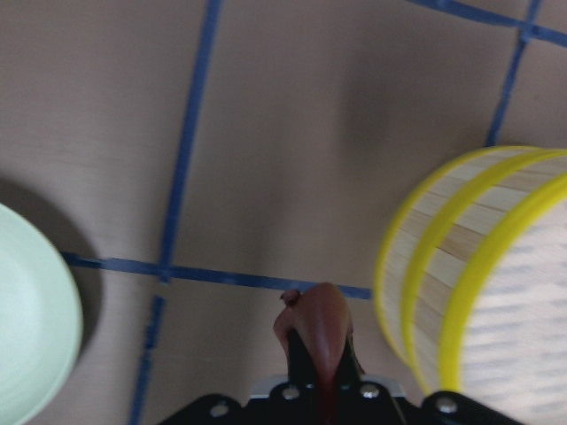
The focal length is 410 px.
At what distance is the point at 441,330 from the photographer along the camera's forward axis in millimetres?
254

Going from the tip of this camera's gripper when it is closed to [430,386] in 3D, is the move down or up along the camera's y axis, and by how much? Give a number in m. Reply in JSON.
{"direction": "down", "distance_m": 0.061}

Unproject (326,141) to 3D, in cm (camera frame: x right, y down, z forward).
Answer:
(3.2, -5.8, 32.5)

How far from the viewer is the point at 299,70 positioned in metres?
0.311

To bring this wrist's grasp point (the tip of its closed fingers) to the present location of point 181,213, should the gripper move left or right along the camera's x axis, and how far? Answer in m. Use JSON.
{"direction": "left", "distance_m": 0.093}

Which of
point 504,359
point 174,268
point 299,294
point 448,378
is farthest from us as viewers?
point 174,268

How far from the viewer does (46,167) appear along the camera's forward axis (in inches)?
11.61

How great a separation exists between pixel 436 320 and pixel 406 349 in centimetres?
6.0

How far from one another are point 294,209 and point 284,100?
8.5cm

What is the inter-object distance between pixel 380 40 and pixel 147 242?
23.7 centimetres

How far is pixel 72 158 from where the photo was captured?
0.973ft

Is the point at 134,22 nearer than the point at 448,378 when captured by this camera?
No

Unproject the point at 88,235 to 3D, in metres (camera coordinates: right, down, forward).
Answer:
(-0.149, 0.016, 0.309)

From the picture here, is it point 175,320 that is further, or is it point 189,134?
point 175,320

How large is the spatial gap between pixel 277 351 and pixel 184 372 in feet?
0.261

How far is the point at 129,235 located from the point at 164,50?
139 millimetres

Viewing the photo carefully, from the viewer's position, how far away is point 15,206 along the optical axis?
11.67 inches

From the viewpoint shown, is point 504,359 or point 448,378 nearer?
point 448,378

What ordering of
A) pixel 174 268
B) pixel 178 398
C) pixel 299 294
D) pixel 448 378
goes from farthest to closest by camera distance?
pixel 178 398 → pixel 174 268 → pixel 448 378 → pixel 299 294

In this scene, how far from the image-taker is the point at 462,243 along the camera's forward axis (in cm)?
26.0

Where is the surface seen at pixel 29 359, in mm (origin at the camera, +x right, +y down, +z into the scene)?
(-196, 111, 312)

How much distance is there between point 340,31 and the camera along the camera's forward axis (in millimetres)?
310

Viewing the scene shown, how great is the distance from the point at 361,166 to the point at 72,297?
23.9 centimetres

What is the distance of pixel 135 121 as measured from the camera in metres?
0.299

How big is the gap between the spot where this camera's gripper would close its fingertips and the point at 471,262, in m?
0.133

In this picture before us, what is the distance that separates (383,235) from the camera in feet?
1.147

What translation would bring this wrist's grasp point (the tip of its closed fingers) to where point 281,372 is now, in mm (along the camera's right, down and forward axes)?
(-16, 81, 199)
